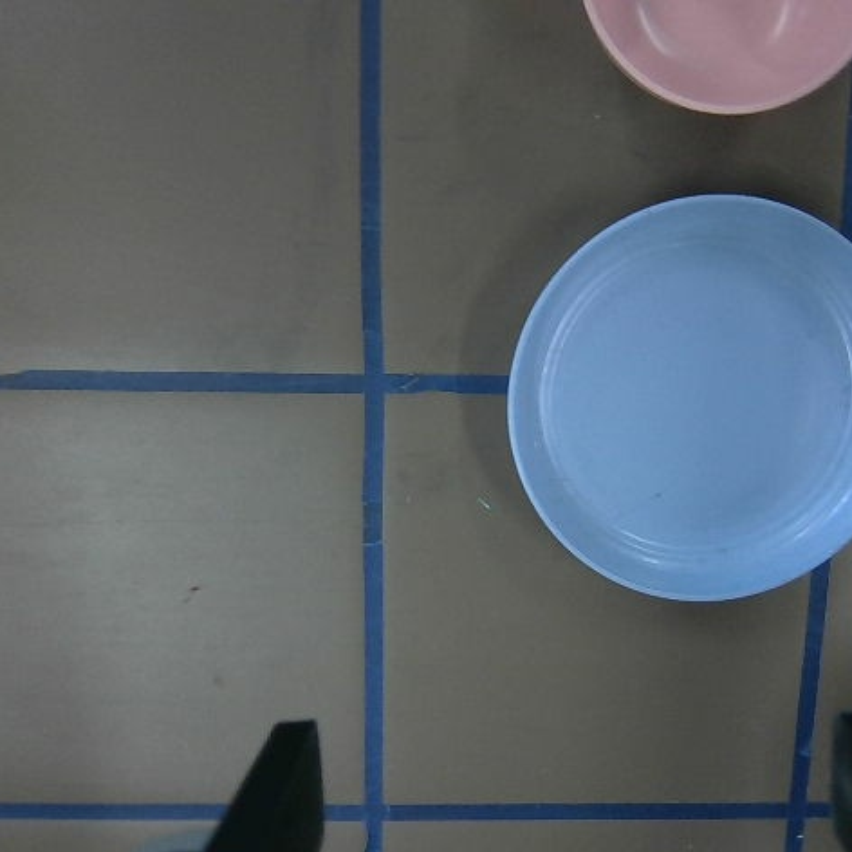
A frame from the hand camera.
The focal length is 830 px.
Q1. Is the gripper to the left of the pink plate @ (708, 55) in the image?
(A) Yes (B) No
A1. (A) Yes

Q2. By how much should the gripper move forward to bring its tips level with the pink plate?
(A) 53.4 centimeters (B) 26.0 centimeters
A2. (B) 26.0 centimeters

